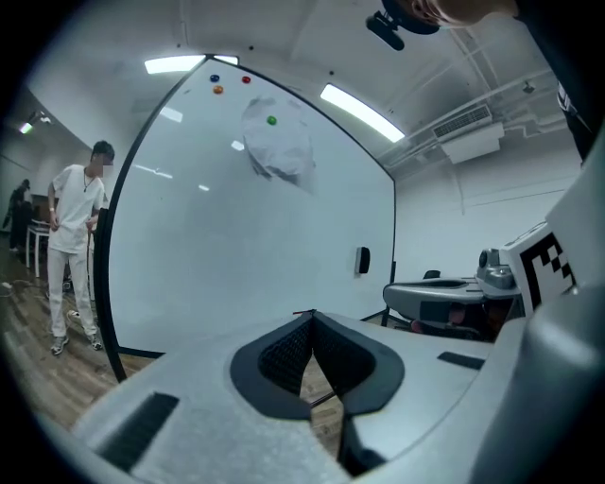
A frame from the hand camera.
### How much further from the camera does the spot at pixel (398, 226) appear to be than the spot at pixel (225, 250) in metres? No need to be exact.
Around 2.56 m deeper.

### the spot at pixel (346, 187) vs the spot at pixel (223, 269), which is further away
Looks like the spot at pixel (346, 187).

### How far into the scene is the spot at pixel (435, 235), counting from the camera in metres? No need to be exact.
Maybe 2.13 m.

### 1 m — is the spot at pixel (382, 235) closer than that to the camera? Reply YES or NO.
YES.

